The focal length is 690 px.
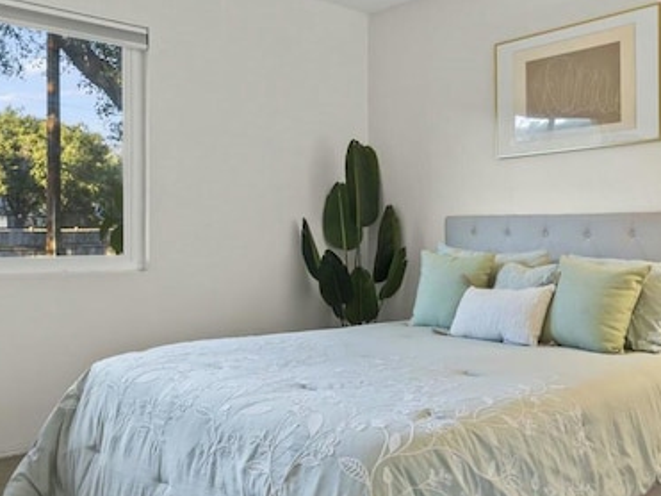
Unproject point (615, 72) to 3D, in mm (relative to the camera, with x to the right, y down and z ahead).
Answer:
(1410, -868, 3329)

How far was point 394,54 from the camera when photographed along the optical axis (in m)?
4.58

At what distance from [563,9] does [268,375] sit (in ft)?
8.45

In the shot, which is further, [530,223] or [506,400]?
[530,223]

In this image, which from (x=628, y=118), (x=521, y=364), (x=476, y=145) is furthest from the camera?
(x=476, y=145)

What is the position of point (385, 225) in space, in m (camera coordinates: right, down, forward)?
(0.36, -0.14, 4.47)

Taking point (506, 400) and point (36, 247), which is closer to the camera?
point (506, 400)

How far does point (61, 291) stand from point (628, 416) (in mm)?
2708

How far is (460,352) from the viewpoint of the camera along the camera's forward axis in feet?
8.68

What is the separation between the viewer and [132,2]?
375cm

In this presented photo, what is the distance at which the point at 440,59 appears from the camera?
4254 millimetres

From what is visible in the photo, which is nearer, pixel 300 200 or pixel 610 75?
pixel 610 75

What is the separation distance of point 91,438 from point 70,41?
220 centimetres

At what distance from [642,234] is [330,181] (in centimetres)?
211

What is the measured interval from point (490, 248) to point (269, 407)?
2.28 m

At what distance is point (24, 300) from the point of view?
3.46 m

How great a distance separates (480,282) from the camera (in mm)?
3313

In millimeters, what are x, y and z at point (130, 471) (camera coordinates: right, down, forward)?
(-594, 672, 2121)

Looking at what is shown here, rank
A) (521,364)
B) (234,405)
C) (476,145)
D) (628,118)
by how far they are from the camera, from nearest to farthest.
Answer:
1. (234,405)
2. (521,364)
3. (628,118)
4. (476,145)

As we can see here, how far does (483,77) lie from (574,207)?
99 cm

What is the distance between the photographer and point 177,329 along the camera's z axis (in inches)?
155

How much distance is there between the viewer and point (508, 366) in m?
2.34

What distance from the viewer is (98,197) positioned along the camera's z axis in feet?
12.4
